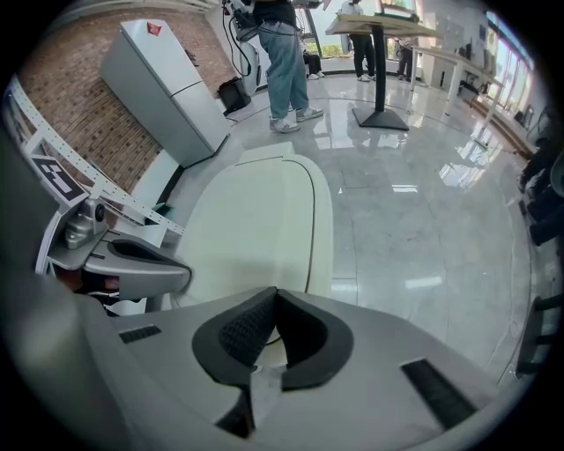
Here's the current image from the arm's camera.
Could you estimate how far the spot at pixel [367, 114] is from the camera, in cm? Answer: 76.4 centimeters
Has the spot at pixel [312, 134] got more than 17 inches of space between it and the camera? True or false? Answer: true
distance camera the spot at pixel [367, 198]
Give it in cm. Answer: 52.6 centimeters
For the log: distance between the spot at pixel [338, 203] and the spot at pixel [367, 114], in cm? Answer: 91.5 centimeters
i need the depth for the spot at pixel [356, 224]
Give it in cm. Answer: 49.6 centimeters
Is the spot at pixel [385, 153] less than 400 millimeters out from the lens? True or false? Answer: false
